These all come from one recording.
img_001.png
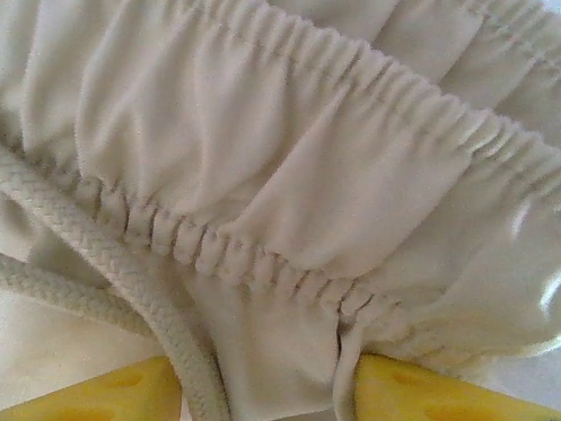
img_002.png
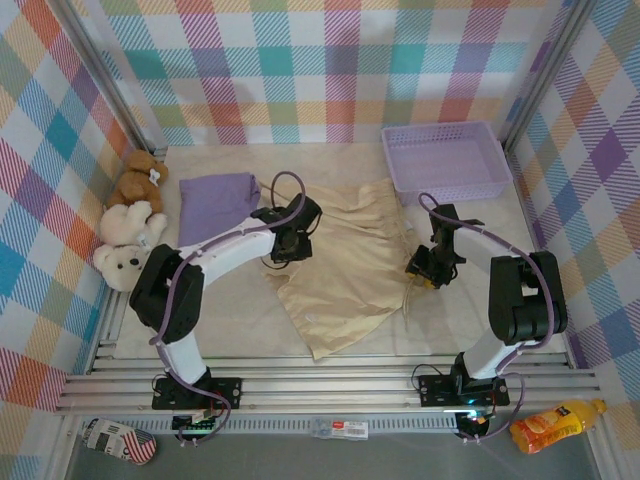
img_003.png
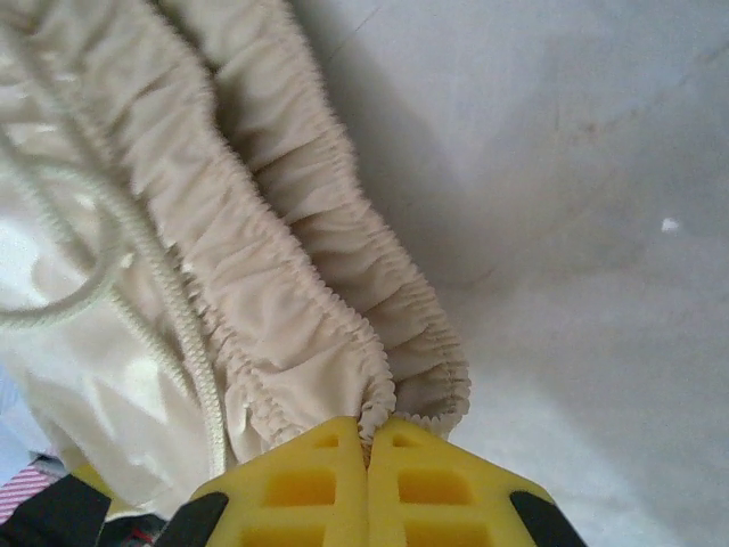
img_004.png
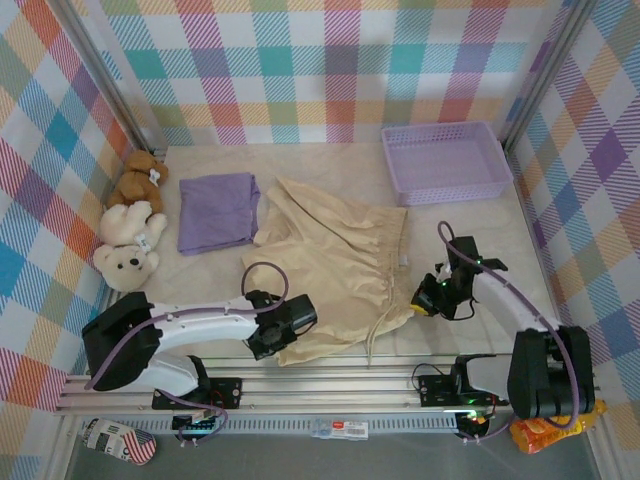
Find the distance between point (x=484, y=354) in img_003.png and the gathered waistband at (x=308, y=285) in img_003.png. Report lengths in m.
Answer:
0.052 metres
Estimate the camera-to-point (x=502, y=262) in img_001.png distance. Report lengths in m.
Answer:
0.073 metres
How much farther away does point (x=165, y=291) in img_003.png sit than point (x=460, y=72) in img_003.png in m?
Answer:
0.036 metres
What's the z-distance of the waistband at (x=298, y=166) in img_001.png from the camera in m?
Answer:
0.071 metres
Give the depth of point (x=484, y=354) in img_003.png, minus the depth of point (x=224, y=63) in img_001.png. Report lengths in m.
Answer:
0.052 metres
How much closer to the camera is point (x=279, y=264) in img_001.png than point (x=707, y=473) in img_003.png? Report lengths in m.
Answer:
0.023 metres
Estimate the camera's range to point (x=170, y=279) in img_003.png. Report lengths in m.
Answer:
0.119 metres
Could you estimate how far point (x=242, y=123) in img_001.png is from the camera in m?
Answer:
0.070 metres
